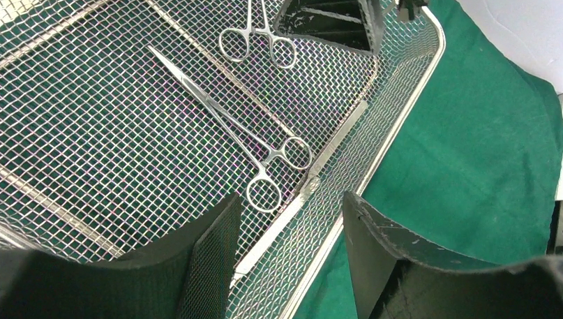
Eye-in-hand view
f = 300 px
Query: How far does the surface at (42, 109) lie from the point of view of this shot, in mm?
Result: The camera is 202 mm from the surface at (42, 109).
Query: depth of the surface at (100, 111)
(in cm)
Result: 21.5 cm from the camera.
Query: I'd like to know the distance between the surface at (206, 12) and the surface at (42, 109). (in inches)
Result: approx 5.8 in
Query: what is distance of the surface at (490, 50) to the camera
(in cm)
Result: It's roughly 44.0 cm from the lens.
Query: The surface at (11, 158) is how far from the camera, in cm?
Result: About 19.1 cm from the camera.
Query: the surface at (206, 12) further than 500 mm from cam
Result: nope
